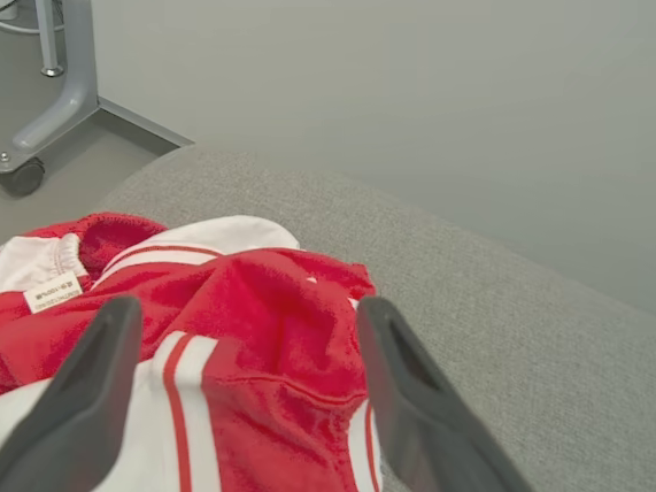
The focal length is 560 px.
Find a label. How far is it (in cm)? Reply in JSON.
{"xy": [58, 291], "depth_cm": 28.3}
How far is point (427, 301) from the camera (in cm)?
35.7
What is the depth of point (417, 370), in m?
0.086
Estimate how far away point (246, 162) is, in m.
0.439
